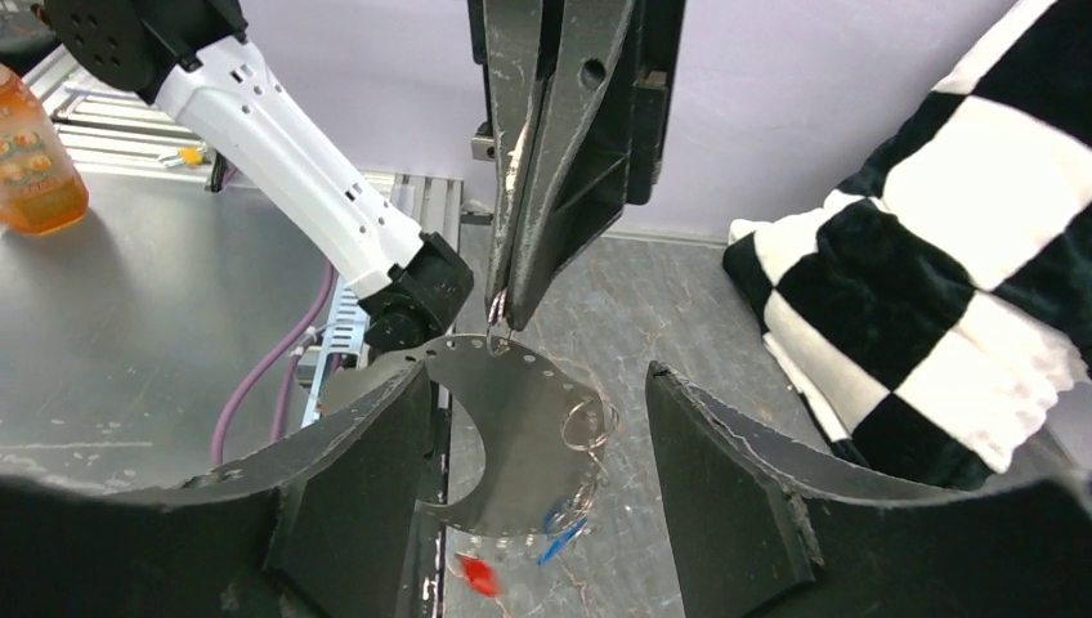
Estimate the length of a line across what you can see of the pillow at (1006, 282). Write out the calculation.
True size ≈ 29.6 cm
Edge pixels: (894, 137), (1082, 380)
Apparent size = √((1082 − 894)² + (380 − 137)²) = 307 px
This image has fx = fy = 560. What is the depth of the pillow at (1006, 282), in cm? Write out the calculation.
Distance = focal length × true size ÷ apparent size = 560 × 29.6 ÷ 307 = 54.0 cm
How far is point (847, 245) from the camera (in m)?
0.558
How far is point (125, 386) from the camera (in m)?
0.484
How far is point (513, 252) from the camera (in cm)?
17.5
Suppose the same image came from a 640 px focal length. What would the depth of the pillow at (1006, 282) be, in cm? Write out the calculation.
Distance = focal length × true size ÷ apparent size = 640 × 29.6 ÷ 307 = 61.7 cm
